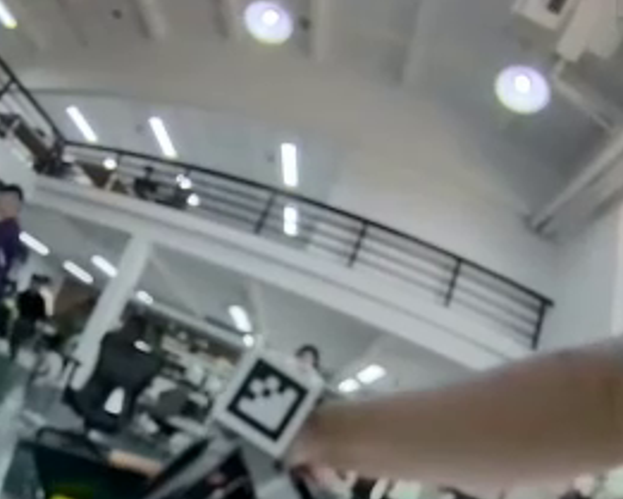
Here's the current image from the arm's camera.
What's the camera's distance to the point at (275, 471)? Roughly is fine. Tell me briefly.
It's 0.2 m away.

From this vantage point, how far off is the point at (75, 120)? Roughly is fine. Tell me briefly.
7.3 m or so.

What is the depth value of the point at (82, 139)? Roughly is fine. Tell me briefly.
About 7.9 m from the camera.

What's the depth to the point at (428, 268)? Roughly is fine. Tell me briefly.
4.5 m or so.

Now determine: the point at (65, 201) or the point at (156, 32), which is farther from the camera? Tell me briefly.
Looks like the point at (156, 32).

